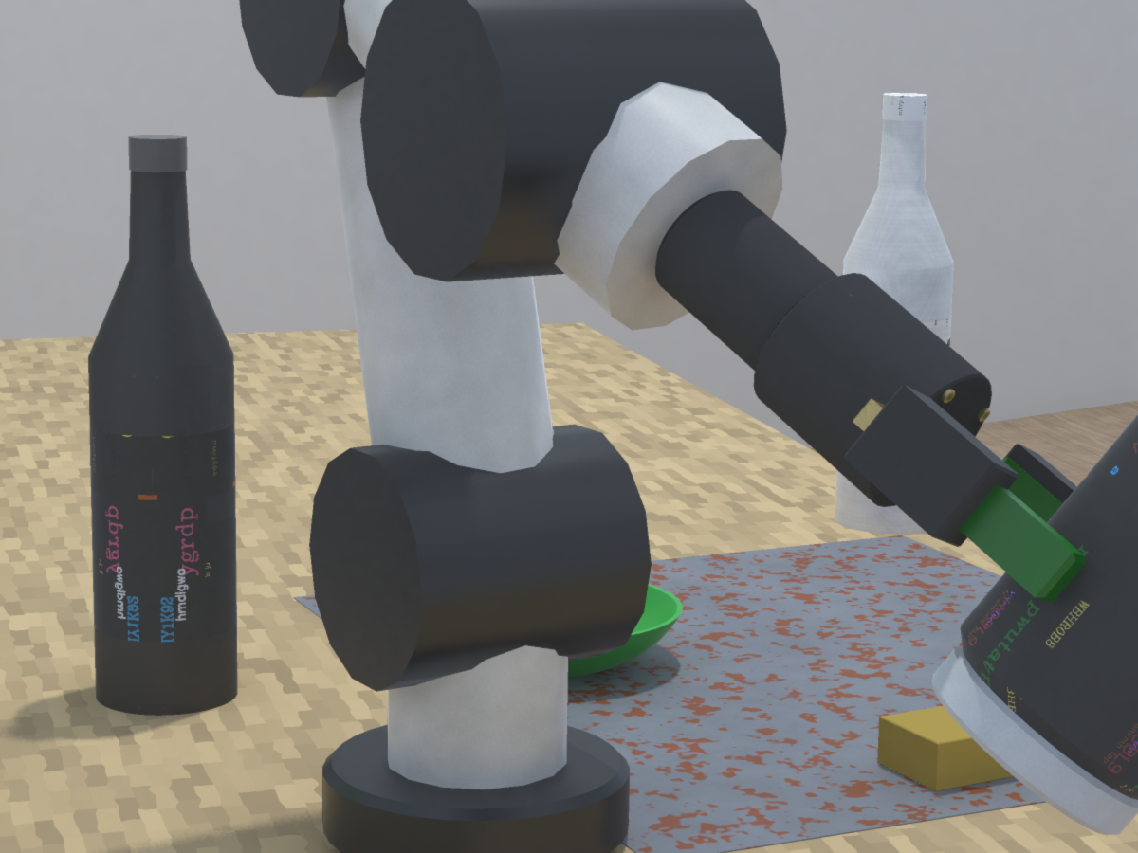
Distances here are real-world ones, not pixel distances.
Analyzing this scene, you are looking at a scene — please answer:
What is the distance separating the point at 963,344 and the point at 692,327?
0.821 meters

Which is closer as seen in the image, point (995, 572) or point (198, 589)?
point (198, 589)

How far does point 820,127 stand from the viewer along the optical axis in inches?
216.72

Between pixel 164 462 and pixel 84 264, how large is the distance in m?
3.280

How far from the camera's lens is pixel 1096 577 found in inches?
29.87

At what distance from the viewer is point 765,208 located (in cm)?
91.1

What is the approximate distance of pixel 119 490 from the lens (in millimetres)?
1317

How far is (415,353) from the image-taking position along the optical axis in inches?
43.72

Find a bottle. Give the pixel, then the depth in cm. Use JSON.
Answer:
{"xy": [162, 464], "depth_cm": 131.0}

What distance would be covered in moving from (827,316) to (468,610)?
0.305 m

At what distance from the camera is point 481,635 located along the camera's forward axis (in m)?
1.095

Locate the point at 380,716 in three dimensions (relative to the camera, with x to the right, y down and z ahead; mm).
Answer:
(-100, 153, 1341)

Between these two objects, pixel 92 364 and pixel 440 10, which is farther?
pixel 92 364

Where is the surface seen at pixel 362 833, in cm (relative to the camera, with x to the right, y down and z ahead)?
(-9.1, 17.9, 111.7)

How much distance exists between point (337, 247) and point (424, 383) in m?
3.743

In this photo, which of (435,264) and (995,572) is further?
(995,572)

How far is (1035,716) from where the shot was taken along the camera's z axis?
2.498 feet

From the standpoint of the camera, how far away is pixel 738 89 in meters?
0.900
